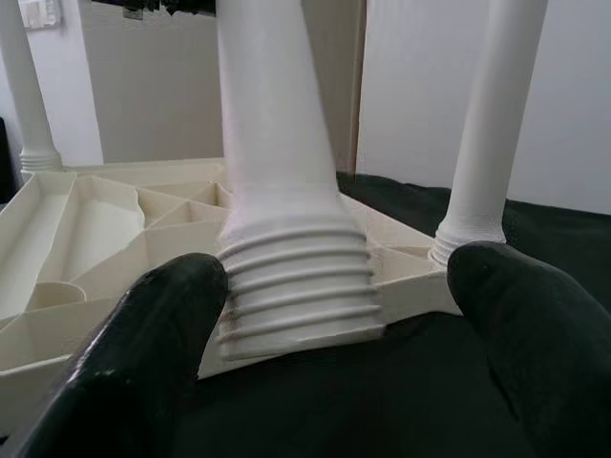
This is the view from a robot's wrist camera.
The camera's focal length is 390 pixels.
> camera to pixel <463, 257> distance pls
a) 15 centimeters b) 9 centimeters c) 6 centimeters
b)
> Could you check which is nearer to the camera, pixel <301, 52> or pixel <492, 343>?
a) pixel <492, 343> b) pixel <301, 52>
a)
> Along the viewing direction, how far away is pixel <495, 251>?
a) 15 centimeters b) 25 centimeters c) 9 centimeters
c)
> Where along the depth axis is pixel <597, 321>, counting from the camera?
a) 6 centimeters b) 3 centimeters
a)
